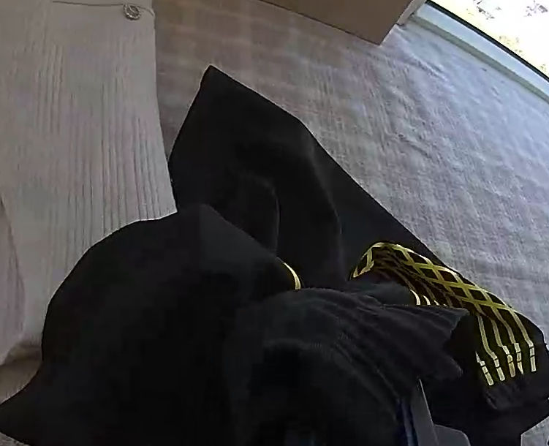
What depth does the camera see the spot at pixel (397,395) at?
91 mm
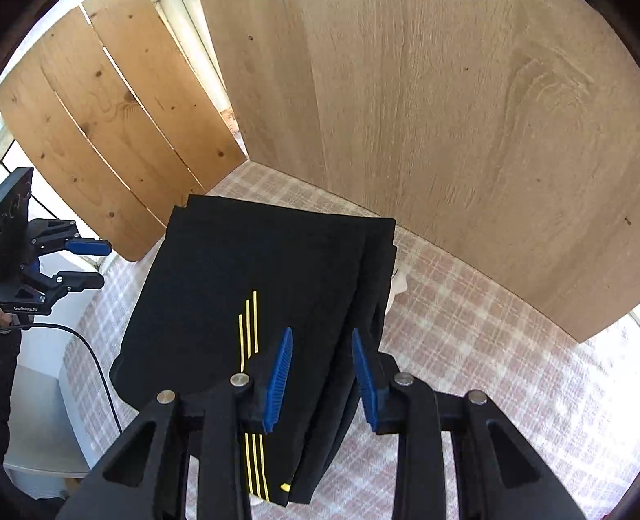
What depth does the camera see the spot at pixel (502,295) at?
199 mm
